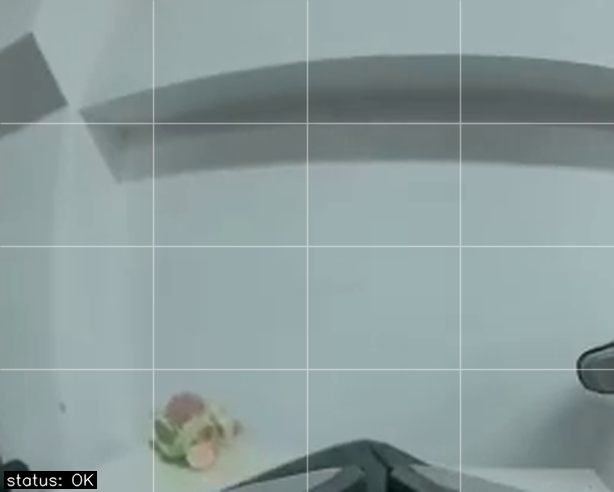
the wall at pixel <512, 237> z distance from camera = 65.6 cm
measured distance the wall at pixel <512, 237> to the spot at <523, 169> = 15.2 cm
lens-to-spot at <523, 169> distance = 66.2 cm
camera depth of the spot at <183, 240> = 88.9 cm
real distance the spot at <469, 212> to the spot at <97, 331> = 95.1 cm
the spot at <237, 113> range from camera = 87.4 cm
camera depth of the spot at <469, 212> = 68.9 cm
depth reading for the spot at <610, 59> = 48.2 cm
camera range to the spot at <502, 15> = 55.3 cm
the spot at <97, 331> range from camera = 86.6 cm
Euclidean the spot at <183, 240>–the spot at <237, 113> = 33.8 cm
